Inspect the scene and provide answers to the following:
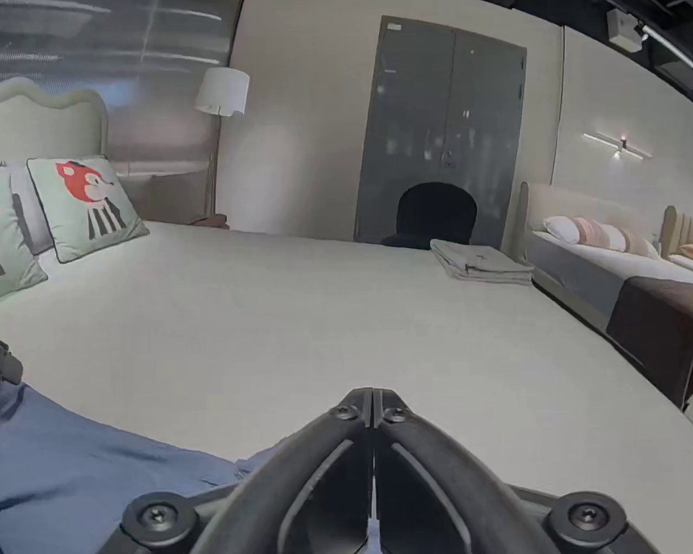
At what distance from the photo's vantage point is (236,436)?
11.96 inches

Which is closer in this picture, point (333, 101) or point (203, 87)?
point (203, 87)

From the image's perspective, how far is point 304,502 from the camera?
0.059m

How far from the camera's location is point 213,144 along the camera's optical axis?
98.04 inches

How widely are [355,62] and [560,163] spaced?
2.222 meters

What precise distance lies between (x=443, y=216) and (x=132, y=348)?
1.729 meters

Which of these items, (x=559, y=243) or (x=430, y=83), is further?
(x=430, y=83)

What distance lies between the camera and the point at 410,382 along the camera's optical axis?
1.390 ft

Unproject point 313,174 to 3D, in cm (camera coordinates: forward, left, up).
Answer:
(264.4, 31.2, 90.9)

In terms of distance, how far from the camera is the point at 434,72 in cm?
226.9

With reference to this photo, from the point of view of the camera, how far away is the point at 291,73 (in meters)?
2.350

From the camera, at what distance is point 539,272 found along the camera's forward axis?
2.206m

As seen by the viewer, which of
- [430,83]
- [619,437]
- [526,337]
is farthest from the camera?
[430,83]

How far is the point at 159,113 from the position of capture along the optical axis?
1.664m

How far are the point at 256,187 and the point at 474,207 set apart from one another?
1.932 metres

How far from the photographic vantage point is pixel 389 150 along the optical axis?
2547mm

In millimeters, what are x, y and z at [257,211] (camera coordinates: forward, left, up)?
(2779, 845, 599)

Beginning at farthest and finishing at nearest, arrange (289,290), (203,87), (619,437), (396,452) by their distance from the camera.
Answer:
(203,87) > (289,290) > (619,437) > (396,452)

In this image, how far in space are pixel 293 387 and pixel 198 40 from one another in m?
2.678

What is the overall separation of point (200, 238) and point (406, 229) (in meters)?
1.207

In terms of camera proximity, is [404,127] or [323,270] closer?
[323,270]

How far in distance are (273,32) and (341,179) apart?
63.53 inches

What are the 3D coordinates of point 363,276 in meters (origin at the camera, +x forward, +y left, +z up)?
(0.841, -0.046, 0.002)
